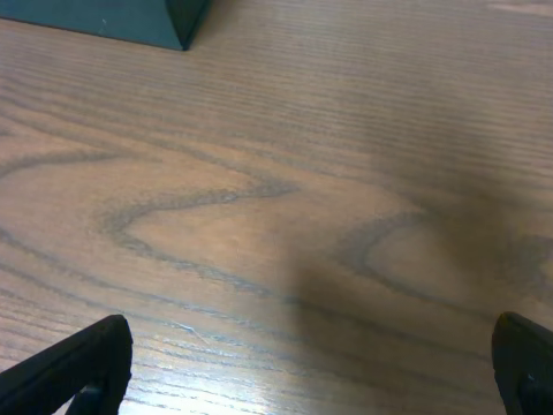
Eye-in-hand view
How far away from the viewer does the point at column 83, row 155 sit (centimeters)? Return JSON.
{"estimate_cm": 24.6}
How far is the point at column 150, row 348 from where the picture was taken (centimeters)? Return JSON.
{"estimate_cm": 19.8}
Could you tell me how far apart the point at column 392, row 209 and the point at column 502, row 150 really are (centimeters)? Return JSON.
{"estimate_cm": 8.3}
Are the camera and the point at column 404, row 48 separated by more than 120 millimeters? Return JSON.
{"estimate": true}
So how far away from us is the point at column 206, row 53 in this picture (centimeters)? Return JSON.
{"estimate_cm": 27.0}
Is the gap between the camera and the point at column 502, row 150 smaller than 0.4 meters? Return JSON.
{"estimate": true}
